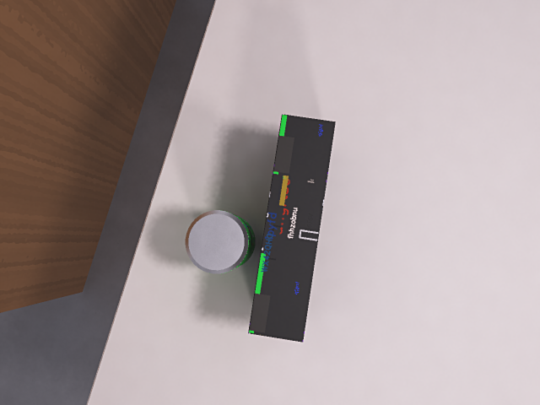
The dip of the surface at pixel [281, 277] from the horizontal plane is 0 deg.
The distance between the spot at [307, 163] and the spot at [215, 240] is 5 inches.
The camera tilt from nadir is 4 deg.
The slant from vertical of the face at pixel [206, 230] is 90 deg.
